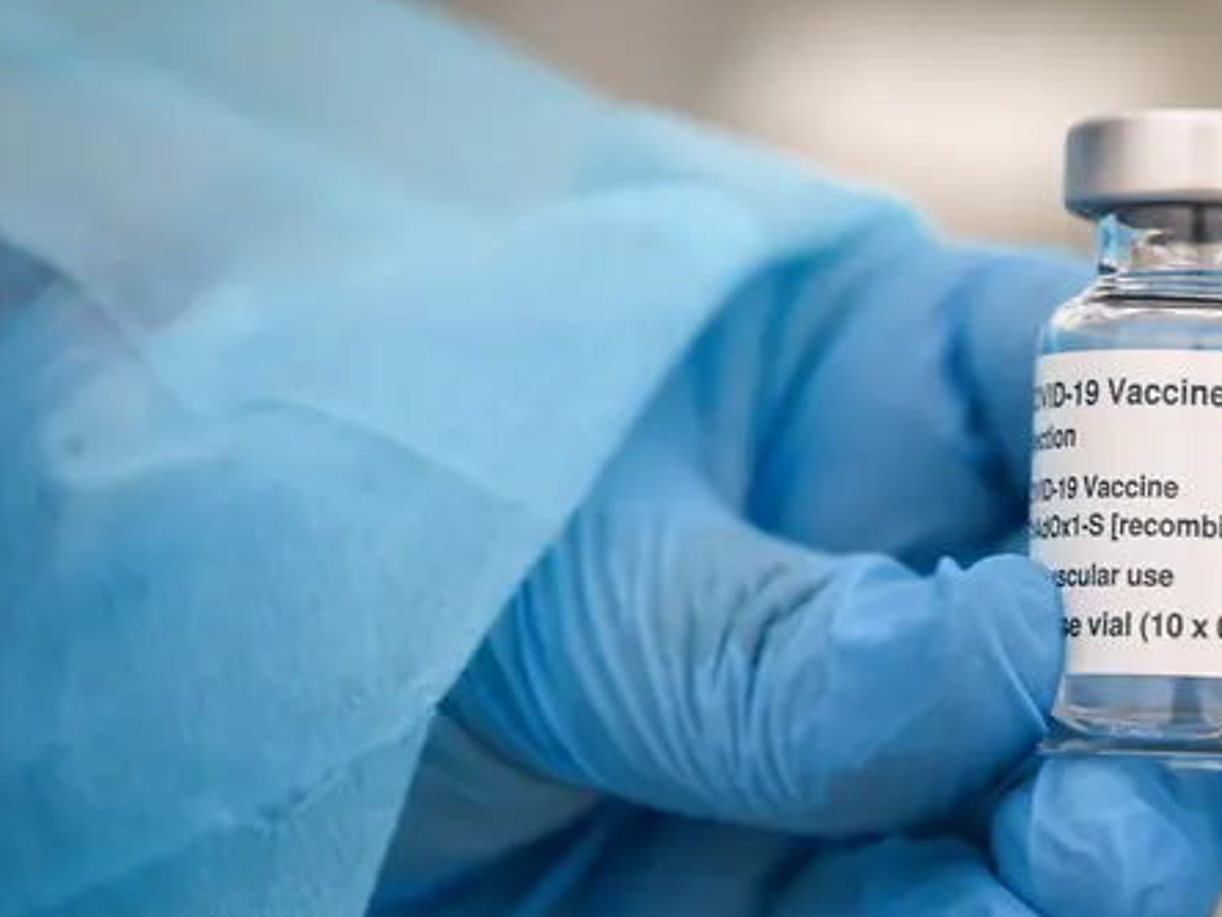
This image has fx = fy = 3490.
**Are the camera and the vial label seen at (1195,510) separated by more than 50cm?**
No

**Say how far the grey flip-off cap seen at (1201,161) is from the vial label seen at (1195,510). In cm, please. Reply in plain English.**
My estimate is 2.6cm.

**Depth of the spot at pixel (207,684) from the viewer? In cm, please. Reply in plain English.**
Estimated at 26.2cm.

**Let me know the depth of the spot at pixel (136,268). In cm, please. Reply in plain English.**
The depth is 28.3cm.

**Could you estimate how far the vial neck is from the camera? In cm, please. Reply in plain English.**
Approximately 26.3cm.

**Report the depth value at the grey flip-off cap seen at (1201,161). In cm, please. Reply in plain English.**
About 25.2cm.

